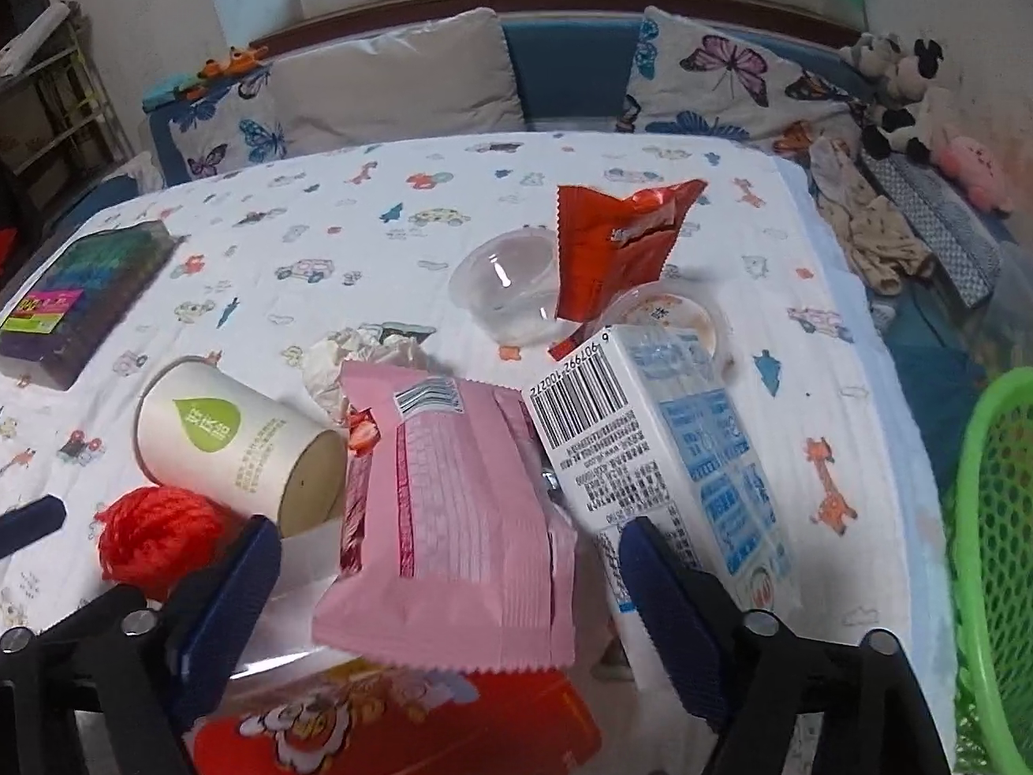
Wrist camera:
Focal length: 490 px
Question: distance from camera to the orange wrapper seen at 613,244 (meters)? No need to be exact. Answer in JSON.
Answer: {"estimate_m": 0.19}

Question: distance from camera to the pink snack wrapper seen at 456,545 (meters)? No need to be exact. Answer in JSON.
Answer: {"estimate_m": 0.10}

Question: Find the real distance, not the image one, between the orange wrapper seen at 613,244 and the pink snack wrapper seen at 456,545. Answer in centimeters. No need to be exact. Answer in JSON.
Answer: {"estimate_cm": 14}

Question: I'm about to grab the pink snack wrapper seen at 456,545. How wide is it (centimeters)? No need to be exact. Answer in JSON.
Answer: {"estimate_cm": 6}

